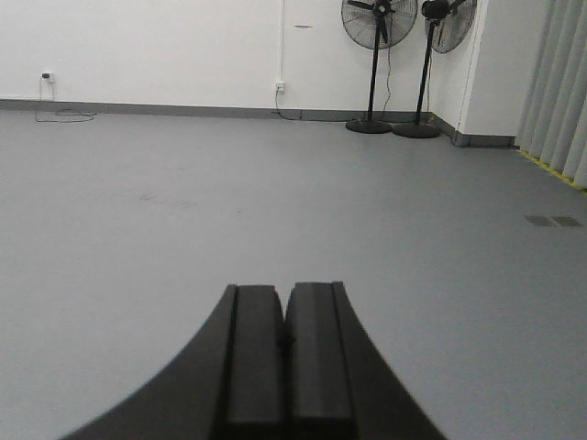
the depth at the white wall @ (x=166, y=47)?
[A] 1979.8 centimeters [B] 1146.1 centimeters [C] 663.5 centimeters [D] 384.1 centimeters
D
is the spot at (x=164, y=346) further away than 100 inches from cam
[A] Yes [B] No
B
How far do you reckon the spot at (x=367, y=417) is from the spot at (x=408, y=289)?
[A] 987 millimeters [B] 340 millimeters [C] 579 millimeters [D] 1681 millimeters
D
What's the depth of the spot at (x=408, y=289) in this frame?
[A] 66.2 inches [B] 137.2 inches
A
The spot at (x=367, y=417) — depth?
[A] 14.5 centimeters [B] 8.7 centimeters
B
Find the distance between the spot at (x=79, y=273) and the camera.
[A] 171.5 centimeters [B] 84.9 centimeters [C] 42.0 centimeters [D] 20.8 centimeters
A
